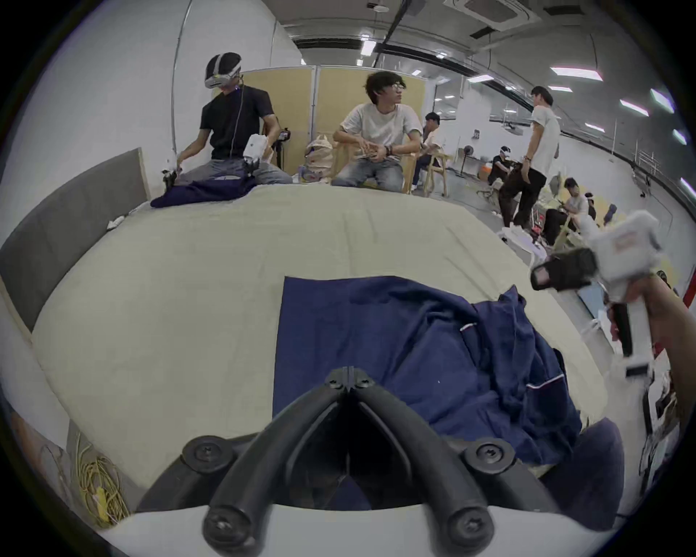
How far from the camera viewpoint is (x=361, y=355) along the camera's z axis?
0.925ft

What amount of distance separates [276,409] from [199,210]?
2.786ft

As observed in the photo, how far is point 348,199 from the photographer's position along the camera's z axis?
2.732ft

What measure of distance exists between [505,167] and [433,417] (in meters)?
4.98

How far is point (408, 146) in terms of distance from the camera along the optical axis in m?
1.09

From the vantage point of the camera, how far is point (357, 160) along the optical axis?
1310 millimetres

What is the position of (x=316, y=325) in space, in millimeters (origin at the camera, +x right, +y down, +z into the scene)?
(-50, 72, 315)

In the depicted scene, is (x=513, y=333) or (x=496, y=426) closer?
(x=496, y=426)

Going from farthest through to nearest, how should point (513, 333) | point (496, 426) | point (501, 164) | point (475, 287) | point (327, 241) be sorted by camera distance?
point (501, 164), point (327, 241), point (475, 287), point (513, 333), point (496, 426)

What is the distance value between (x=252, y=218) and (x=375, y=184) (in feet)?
2.98

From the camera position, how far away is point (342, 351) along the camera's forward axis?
0.28m

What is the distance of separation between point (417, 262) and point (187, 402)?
0.55m

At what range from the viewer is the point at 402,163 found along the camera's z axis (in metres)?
1.28

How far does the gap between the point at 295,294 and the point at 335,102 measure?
1923 mm

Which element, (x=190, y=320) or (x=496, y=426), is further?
(x=190, y=320)

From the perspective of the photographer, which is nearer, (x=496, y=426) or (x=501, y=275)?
(x=496, y=426)

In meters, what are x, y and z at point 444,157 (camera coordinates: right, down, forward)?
(1.480, -1.861, 2.573)

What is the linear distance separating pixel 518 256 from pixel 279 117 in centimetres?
208.5

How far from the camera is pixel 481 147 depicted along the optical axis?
17.787ft

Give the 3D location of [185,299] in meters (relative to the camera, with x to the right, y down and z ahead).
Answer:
(-0.331, 0.040, 0.334)

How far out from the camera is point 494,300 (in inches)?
16.22

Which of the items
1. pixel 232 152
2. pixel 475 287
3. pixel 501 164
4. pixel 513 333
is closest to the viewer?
pixel 513 333

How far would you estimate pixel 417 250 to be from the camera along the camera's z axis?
0.55 m
